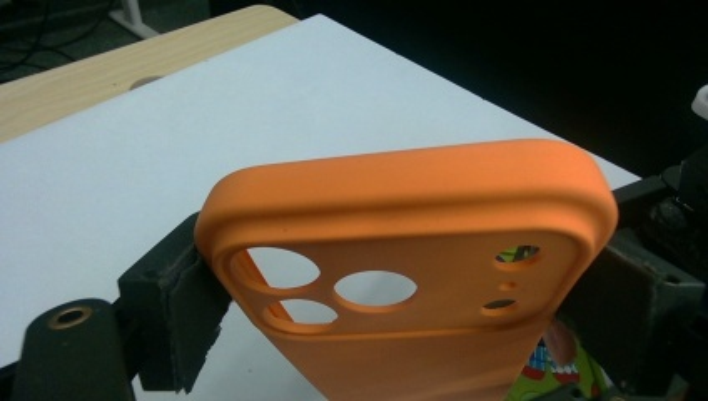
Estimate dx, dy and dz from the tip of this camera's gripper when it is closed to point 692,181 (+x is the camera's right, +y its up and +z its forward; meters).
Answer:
(0.113, 0.013, 0.018)

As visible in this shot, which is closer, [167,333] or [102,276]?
[167,333]

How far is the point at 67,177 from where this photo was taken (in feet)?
0.822

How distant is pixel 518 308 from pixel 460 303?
1.3 centimetres

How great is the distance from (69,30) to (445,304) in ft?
6.371

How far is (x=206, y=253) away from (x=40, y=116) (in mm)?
347

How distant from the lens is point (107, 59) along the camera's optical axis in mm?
375

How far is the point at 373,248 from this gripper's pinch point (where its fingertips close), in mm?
52

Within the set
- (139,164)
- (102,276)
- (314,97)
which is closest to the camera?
(102,276)

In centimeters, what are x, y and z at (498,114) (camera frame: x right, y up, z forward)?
(17.2, 10.0, 42.5)

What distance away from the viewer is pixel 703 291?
61 millimetres

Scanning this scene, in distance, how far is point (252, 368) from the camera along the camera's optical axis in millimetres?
197

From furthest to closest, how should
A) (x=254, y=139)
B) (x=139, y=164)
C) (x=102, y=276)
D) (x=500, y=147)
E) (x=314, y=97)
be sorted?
(x=314, y=97)
(x=254, y=139)
(x=139, y=164)
(x=102, y=276)
(x=500, y=147)

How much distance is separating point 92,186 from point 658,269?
301 mm

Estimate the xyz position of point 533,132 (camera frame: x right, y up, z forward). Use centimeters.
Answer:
(21.1, 7.8, 41.9)

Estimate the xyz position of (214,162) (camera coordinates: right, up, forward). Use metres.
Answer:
(-0.109, 0.029, 0.287)

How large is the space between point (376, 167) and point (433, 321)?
42 mm

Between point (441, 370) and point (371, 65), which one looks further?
point (371, 65)

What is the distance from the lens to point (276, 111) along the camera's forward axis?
34.4cm

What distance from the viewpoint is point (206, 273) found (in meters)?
0.076

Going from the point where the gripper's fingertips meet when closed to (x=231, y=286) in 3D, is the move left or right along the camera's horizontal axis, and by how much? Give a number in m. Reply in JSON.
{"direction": "left", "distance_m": 0.037}

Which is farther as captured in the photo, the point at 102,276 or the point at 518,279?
the point at 102,276

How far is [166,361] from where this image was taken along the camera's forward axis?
6.8cm

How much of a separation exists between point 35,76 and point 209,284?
0.397 meters

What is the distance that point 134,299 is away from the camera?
65 mm

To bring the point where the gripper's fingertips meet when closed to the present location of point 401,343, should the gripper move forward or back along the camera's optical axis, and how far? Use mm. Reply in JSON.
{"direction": "back", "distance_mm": 22}

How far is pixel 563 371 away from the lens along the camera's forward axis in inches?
8.69
